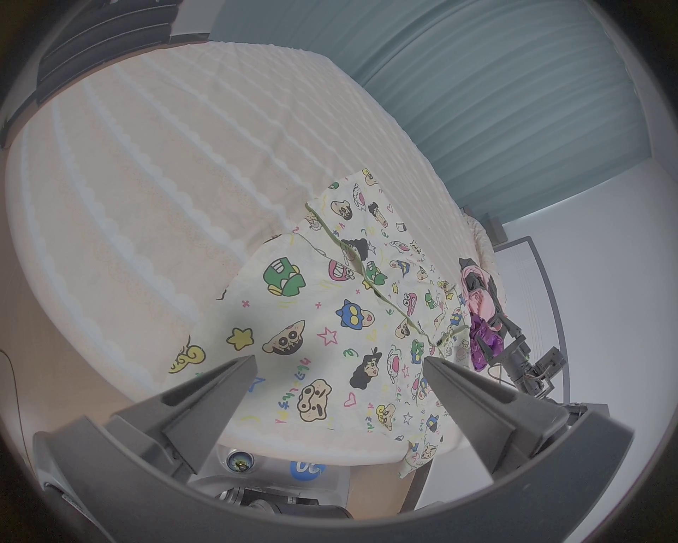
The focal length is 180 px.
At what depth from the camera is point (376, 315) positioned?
277 millimetres

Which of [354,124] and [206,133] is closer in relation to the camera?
[206,133]

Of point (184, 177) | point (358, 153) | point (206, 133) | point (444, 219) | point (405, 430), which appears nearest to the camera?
point (184, 177)

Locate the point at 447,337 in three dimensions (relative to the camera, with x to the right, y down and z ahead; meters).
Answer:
(0.281, 0.168, 0.411)

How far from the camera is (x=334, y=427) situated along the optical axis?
0.179 meters

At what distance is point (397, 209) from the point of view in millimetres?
454

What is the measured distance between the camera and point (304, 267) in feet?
0.733

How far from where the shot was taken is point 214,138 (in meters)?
0.193

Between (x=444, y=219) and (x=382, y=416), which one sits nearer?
(x=382, y=416)

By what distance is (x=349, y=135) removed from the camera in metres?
0.431

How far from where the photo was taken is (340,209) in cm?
30.0

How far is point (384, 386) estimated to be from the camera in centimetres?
24.7

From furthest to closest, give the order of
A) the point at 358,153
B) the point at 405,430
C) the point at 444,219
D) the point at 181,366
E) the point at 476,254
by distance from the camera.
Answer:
1. the point at 476,254
2. the point at 444,219
3. the point at 358,153
4. the point at 405,430
5. the point at 181,366

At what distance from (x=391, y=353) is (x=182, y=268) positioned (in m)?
0.300

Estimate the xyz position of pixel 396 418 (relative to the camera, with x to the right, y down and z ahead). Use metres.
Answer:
(0.096, 0.238, 0.243)

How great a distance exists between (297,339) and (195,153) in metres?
0.261

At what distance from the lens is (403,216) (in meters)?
0.463

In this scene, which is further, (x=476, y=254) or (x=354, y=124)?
(x=476, y=254)

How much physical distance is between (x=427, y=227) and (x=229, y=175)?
56.7cm

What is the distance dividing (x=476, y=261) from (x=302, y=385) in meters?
1.177

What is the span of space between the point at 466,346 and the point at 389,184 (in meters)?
0.531

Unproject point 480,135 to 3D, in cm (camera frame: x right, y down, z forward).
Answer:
(104.6, -99.7, 92.7)

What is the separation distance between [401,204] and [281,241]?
0.398 metres
